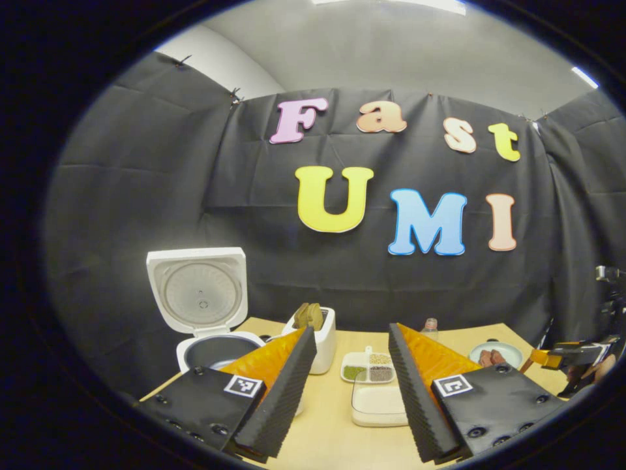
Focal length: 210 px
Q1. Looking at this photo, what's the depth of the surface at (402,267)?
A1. Approximately 85 centimeters.

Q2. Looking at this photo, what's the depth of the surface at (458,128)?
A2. Approximately 75 centimeters.

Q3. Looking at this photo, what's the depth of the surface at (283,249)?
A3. Approximately 97 centimeters.

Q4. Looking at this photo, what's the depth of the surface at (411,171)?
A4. Approximately 84 centimeters.

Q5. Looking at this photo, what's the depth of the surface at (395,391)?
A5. Approximately 39 centimeters.

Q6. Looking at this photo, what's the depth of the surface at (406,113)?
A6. Approximately 83 centimeters.

